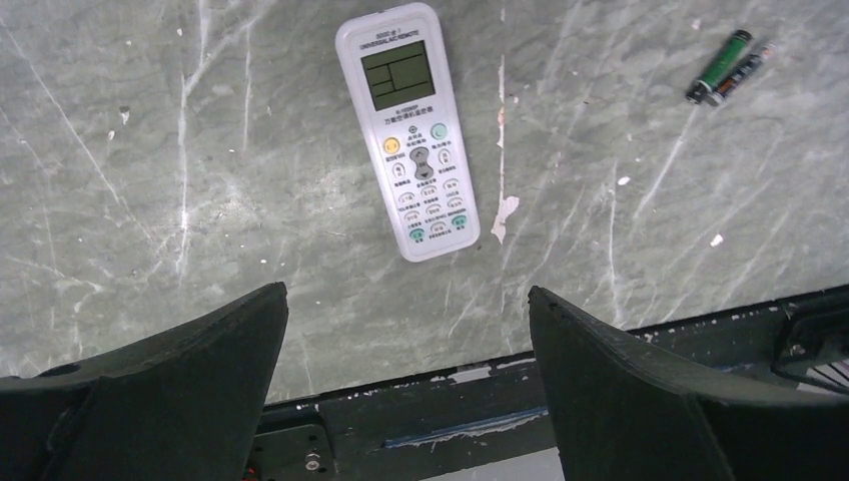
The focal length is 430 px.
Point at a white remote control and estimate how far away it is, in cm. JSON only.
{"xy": [390, 47], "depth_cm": 19.8}
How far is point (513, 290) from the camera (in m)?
0.31
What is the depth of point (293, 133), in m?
0.23
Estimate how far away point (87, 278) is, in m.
0.24
